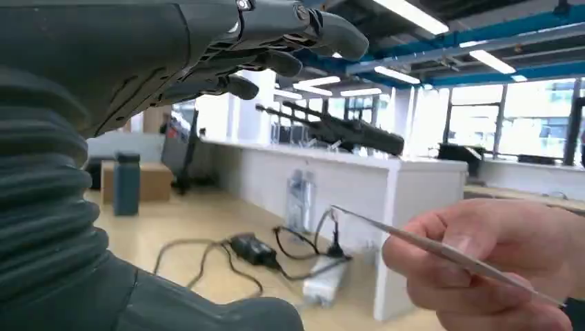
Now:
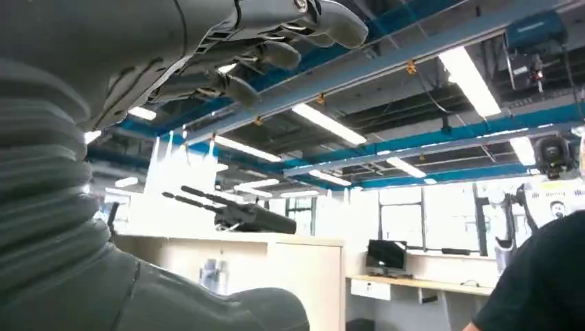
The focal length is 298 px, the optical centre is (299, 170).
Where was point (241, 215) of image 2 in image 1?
[343, 132]
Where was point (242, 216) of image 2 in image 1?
[344, 132]
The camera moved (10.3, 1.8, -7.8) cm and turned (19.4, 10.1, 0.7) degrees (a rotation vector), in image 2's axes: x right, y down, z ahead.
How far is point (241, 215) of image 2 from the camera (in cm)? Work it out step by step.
Same point in image 1: (343, 132)
Lens distortion: small
With the camera's turn undone = (343, 132) rotated by (-19.4, -10.1, -0.7) degrees = (290, 234)
Shift in x = 290 - 241 = 49 px
Pixels from centre = 290 - 299 = -9 px
Depth = (focal length × move right - pixels from centre × move ahead) / shift = (298 × 10.3 - (-9) × (-7.8)) / 49 = (3069.4 - 70.2) / 49 = 2999.2 / 49 = 61.2 cm
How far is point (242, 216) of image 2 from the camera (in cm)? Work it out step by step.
Same point in image 1: (344, 132)
Lens distortion: small
With the camera's turn undone = (344, 132) rotated by (-19.4, -10.1, -0.7) degrees = (291, 234)
Shift in x = 291 - 242 = 49 px
Pixels from centre = 291 - 299 = -8 px
Depth = (focal length × move right - pixels from centre × move ahead) / shift = (298 × 10.3 - (-8) × (-7.8)) / 49 = (3069.4 - 62.4) / 49 = 3007 / 49 = 61.4 cm
